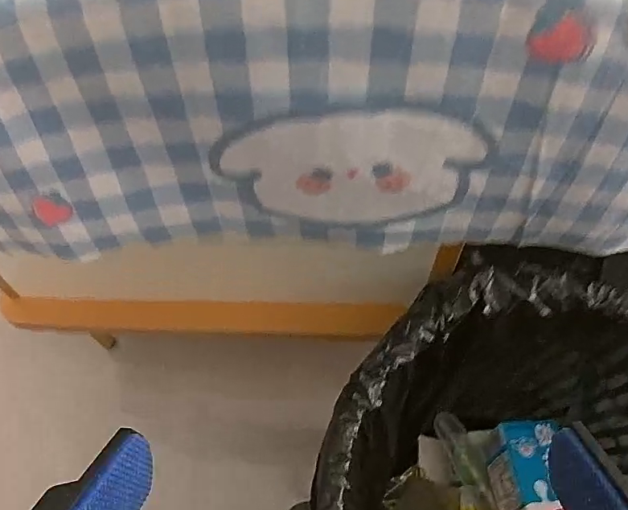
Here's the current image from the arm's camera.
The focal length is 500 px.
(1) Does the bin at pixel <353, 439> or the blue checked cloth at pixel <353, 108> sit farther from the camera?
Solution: bin
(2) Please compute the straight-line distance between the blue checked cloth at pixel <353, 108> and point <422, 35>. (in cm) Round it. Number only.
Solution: 4
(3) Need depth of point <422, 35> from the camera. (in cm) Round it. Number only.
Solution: 16
